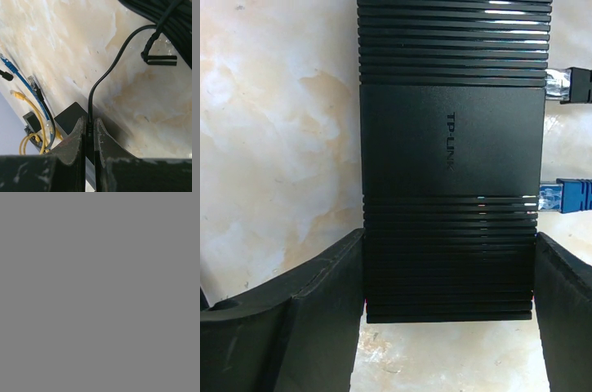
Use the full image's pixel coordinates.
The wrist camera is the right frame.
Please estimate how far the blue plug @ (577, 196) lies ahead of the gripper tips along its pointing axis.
1.3 centimetres
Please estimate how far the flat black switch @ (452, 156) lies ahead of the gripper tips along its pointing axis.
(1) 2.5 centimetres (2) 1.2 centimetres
2
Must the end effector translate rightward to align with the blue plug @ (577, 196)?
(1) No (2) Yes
2
